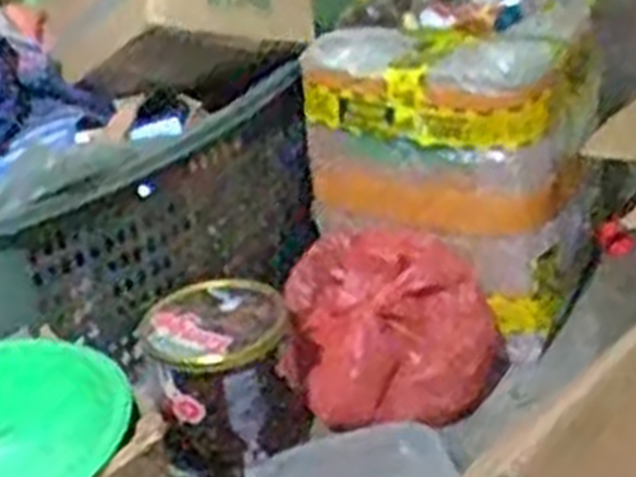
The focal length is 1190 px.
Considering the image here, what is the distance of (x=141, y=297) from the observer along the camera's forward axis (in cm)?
121.3

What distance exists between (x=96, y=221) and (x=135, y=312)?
0.102 m

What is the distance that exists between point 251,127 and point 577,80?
359 millimetres

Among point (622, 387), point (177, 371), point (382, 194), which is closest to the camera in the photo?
point (622, 387)

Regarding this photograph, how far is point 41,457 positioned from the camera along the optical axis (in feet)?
3.552

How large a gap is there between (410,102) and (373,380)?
0.927 ft

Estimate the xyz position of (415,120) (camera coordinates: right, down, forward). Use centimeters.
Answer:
(9.9, -11.9, 120.9)

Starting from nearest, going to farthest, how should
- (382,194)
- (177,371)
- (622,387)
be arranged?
(622,387) → (177,371) → (382,194)

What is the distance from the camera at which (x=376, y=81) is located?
1221 millimetres

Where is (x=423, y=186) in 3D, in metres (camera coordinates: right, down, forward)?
(0.110, -0.054, 1.245)

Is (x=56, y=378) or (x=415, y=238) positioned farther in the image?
(x=415, y=238)

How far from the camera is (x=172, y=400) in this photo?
1.156m

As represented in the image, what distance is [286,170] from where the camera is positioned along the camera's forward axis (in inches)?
51.00

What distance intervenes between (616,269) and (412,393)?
0.329 metres

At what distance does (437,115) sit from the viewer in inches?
47.08

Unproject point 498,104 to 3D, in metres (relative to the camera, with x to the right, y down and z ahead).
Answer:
(0.176, -0.131, 1.161)

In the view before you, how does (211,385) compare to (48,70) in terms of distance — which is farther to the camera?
(48,70)

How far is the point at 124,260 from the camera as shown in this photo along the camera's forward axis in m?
1.200

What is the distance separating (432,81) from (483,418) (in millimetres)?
353

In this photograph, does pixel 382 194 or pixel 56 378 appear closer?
pixel 56 378

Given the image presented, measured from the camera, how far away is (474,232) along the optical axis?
4.078 feet

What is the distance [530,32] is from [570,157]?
0.160 m

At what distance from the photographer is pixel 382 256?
1.280 meters
